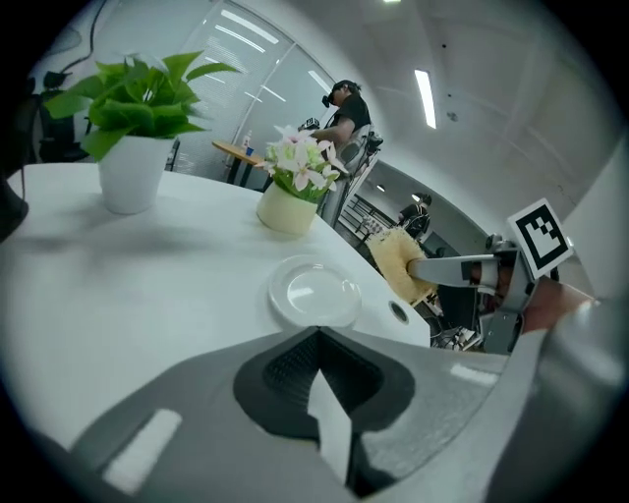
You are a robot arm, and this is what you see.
Between point (408, 184) and the small white plate near (316, 292), the one more in the foreground is the small white plate near (316, 292).
Measured from the camera, point (425, 138) is 233 centimeters away.
Point (397, 338) sits 21 centimeters from the camera.
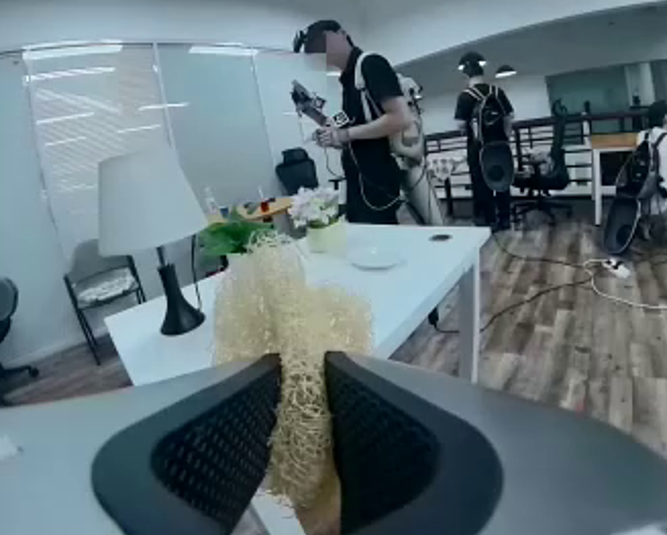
Between the plate near (374, 260) and point (290, 268), the one more in the foreground is point (290, 268).
Measured from the camera, point (286, 260) is 12 centimeters away.
The scrubber near (280, 342) sits 11 centimeters from the camera.
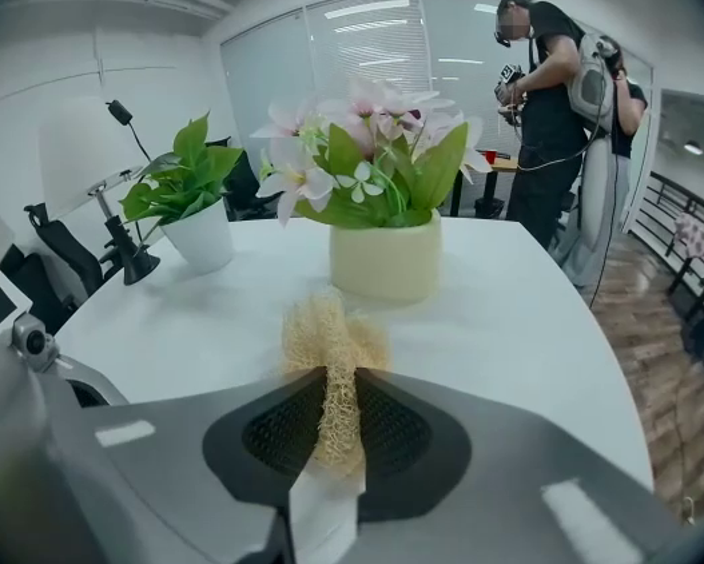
Between the cream flower pot near (386, 255) and the green plant near (195, 223), the one more in the foreground is the cream flower pot.
Measured from the camera, the straw-coloured loofah scrubber near (333, 334) is 11 centimeters away.
Point (374, 418) sits 9 centimeters from the camera.
